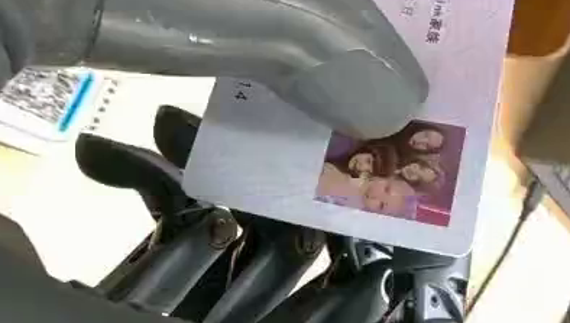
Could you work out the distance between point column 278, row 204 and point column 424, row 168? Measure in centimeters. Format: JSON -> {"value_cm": 2.9}
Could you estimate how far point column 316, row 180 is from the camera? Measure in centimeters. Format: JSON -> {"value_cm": 12.3}
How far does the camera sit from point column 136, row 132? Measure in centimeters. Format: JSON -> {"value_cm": 29.1}
